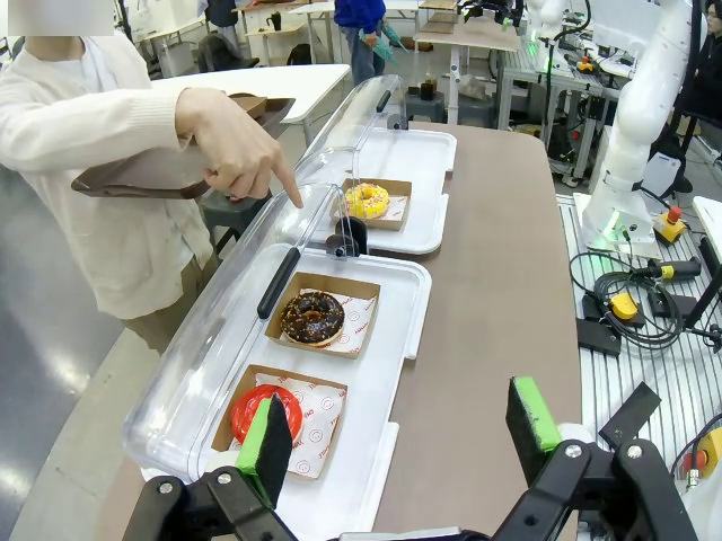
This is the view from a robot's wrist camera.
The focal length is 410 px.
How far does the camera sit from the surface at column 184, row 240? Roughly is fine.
roughly 0.72 metres
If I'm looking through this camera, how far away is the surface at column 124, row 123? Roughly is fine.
roughly 0.33 metres
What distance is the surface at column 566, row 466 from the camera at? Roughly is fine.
roughly 0.08 metres
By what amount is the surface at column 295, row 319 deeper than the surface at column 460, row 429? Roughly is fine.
roughly 0.10 metres
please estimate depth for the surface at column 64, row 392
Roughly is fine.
roughly 1.47 metres
